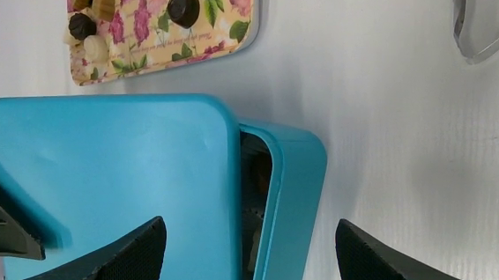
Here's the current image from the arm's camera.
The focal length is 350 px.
Query: To grab the teal lid, do I steer left or right? Format: JSON
Result: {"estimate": "left"}
Query: If I wanted my jaws lined up with the tray seen at (145,42), how far would I slide sideways (millimeters)? A rough figure will do. Format: JSON Count right as positive.
Result: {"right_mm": -110}
Query: Along the approach direction, how far is the tray seen at (145,42) past the fingertips (millimeters)? A rough figure will do. Format: JSON
Result: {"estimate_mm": 252}
Query: Please tell me the depth of the teal lid as seen from the camera. Measure in millimeters. A rough figure will do. Format: JSON
Result: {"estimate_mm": 215}
